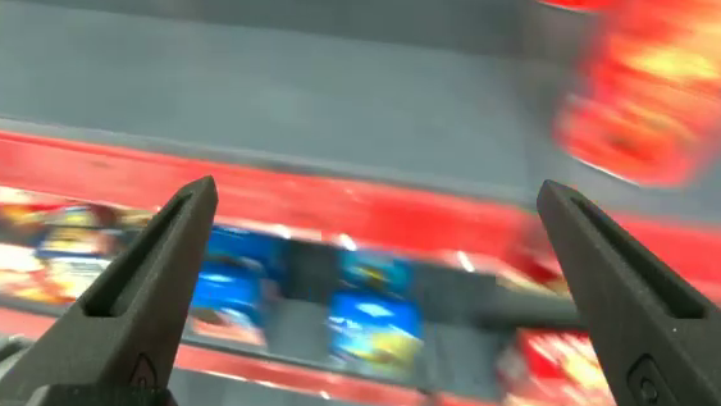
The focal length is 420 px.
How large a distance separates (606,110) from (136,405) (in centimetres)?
28.5

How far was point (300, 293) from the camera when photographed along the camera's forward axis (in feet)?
2.04

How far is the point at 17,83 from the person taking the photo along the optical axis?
0.989 feet

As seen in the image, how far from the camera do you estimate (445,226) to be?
0.28 m

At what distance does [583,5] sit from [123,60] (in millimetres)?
429

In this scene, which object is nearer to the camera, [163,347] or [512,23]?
[163,347]

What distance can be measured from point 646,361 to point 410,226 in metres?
0.20

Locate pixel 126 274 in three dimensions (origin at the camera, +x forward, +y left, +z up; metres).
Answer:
(0.085, 0.048, -0.015)

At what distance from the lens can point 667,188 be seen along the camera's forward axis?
28.7 cm

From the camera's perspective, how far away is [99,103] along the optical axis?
0.29 metres

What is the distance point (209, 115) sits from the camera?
295 mm

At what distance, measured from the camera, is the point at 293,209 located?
11.06 inches

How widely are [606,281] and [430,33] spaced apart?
335 millimetres

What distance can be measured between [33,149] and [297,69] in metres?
0.19

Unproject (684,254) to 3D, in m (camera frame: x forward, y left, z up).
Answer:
(0.277, -0.213, -0.034)

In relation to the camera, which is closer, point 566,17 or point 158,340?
point 158,340

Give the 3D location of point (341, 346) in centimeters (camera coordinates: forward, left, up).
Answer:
(53.4, 2.5, -18.4)

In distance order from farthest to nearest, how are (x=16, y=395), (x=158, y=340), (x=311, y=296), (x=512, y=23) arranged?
(x=311, y=296) > (x=512, y=23) > (x=158, y=340) > (x=16, y=395)

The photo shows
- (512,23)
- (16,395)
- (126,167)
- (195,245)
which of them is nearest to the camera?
(16,395)

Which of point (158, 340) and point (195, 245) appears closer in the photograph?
point (158, 340)

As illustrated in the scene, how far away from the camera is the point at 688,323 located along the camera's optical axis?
3.01 inches

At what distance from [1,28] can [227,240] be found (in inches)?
12.45

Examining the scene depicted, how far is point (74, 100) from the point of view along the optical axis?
295 millimetres
